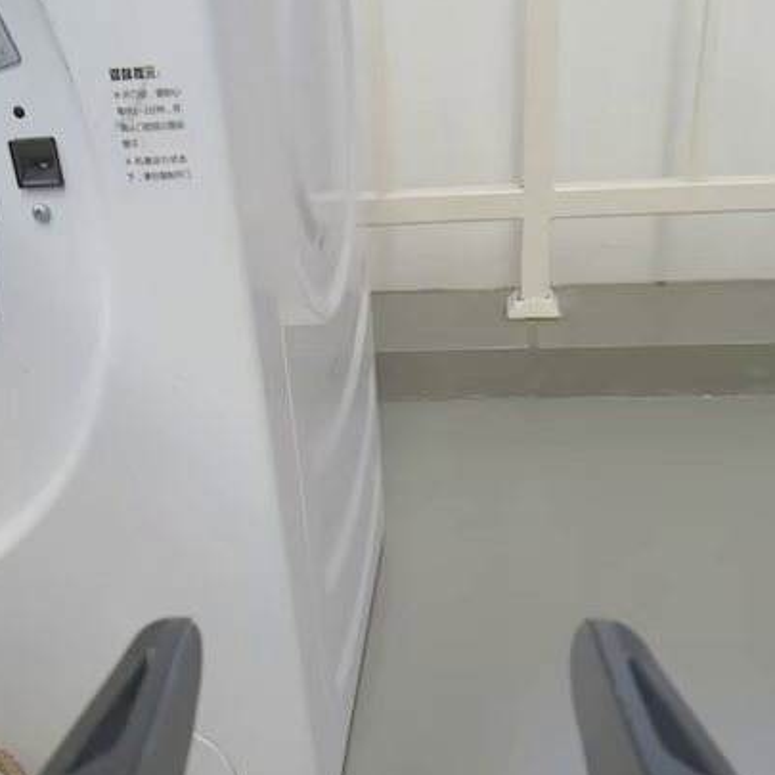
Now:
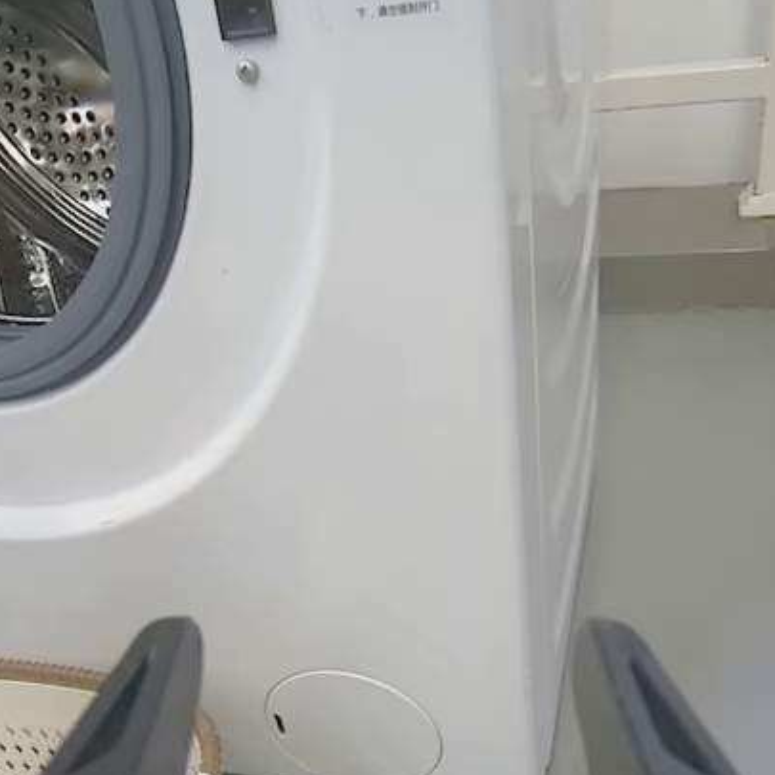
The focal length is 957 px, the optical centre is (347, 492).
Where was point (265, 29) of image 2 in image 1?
[54, 181]
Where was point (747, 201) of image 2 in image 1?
[512, 305]
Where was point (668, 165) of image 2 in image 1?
[449, 269]
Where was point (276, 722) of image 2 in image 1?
hidden
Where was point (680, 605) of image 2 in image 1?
[449, 654]
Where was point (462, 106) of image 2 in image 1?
[213, 248]
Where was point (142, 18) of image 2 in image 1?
out of view
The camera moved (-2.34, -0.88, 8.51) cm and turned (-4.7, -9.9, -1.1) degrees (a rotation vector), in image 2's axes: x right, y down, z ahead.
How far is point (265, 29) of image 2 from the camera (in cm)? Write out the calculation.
Same point in image 1: (54, 181)
Lens distortion: small
With the camera's turn undone = (54, 181) rotated by (4.7, 9.9, 1.1) degrees = (228, 101)
Disparity in y = 101 − 29 = 72 px
Pixels from centre = 101 − 492 = -391 px
Depth = (focal length × move down − pixels from centre × move ahead) / disparity = (957 × (-0.88) − (-391) × 8.51) / 72 = (-842.16 − (-3327.41)) / 72 = 2485.25 / 72 = 34.5 cm
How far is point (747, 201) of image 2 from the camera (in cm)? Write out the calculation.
Same point in image 1: (512, 305)
Lens distortion: small
With the camera's turn undone = (512, 305) rotated by (4.7, 9.9, 1.1) degrees = (699, 216)
Disparity in x = 699 − 747 = -48 px
Pixels from centre = 699 − 347 = 352 px
Depth = (focal length × move right − pixels from centre × move ahead) / disparity = (957 × (-2.34) − 352 × 8.51) / (-48) = (-2239.38 − 2995.52) / (-48) = -5234.9 / (-48) = 109.1 cm
